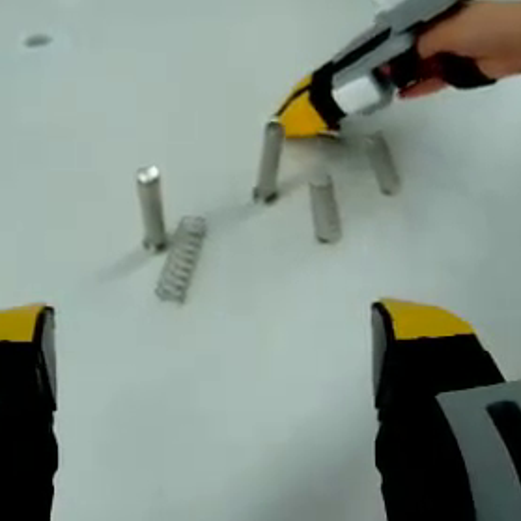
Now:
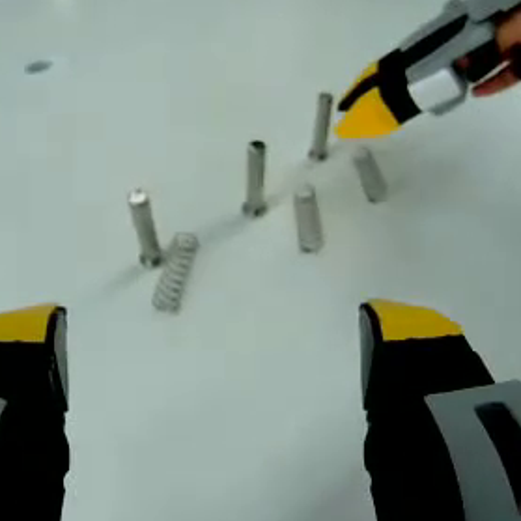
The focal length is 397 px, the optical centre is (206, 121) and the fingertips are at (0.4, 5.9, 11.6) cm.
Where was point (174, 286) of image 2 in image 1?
[180, 273]
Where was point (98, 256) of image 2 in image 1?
[98, 241]
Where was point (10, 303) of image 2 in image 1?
[1, 296]
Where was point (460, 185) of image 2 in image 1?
[470, 182]
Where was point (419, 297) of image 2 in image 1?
[431, 296]
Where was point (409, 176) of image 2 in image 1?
[421, 170]
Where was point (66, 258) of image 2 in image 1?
[65, 242]
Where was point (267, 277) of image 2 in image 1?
[278, 267]
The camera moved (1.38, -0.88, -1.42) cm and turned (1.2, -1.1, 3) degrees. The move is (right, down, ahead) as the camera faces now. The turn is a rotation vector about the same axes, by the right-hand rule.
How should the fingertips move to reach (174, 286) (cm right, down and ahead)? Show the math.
Same point in image 1: (180, 273)
Lens distortion: too large to triangulate
Depth ≈ 22.5 cm
Right of the camera ≈ -2.0 cm
Down from the camera ≈ 10.0 cm
Offset = (right, down, depth) − fingertips = (-2.0, 10.0, 22.5) − (0.4, 5.9, 11.6) = (-2.4, 4.1, 10.9) cm
If I closed now, would that point be between the fingertips? no
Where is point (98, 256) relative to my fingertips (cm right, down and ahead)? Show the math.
Same point in image 1: (98, 241)
Lens distortion: too large to triangulate
Depth ≈ 24.7 cm
Right of the camera ≈ -7.3 cm
Down from the camera ≈ 9.0 cm
Offset = (right, down, depth) − fingertips = (-7.3, 9.0, 24.7) − (0.4, 5.9, 11.6) = (-7.7, 3.1, 13.1) cm
If I closed now, would that point be between the fingertips? no
